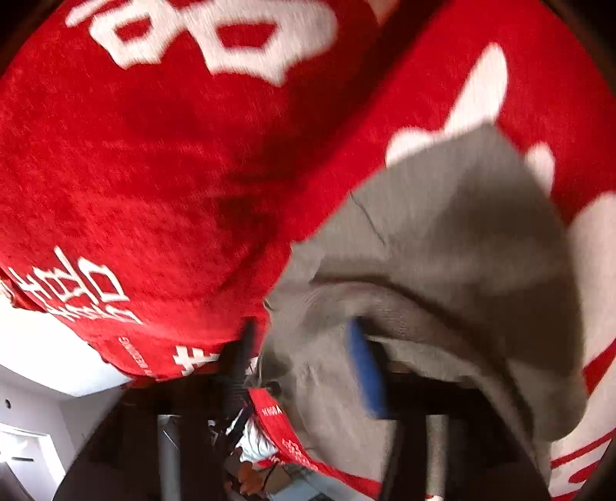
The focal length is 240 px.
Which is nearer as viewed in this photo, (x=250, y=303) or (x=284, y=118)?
(x=284, y=118)

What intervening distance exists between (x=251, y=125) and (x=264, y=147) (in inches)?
0.83

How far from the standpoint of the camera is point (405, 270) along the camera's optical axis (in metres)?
0.150

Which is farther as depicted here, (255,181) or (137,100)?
(255,181)

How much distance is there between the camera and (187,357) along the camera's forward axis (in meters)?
0.585

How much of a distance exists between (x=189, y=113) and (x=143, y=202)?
80 millimetres

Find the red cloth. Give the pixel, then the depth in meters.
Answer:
[154, 154], 0.121 meters

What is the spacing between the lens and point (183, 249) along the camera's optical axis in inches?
7.99

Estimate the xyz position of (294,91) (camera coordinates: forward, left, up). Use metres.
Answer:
(0.116, 0.006, 0.103)

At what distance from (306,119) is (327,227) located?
0.101 metres

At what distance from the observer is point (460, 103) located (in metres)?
0.088

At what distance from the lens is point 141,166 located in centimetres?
12.4

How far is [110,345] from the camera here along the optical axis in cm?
44.8

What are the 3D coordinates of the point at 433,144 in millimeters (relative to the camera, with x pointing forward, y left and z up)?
(114, -78, 71)

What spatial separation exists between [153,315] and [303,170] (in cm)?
29.1

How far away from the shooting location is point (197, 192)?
0.160 m

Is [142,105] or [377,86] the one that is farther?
[377,86]

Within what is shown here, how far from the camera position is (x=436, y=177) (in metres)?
0.119
